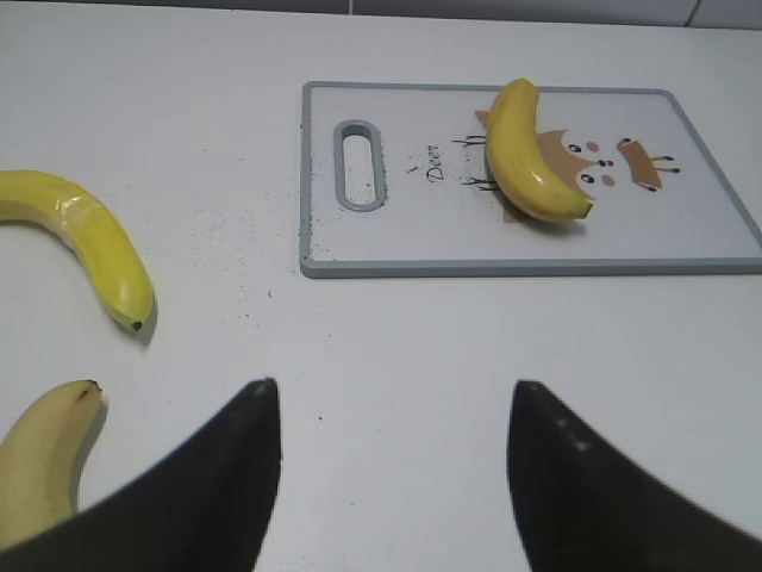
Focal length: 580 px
What would it take, sideways and vertically, for the arm to point at the plastic banana at (531, 151)? -> Right by 10.8 centimetres, up by 0.0 centimetres.
After a 23 centimetres push forward along its pointing axis, is the end effector still shy of the plastic banana at (531, 151)? -> Yes.
What is the projected distance from the fingertips to the cutting board at (393, 246) along the approach direction? -> 30.6 centimetres.
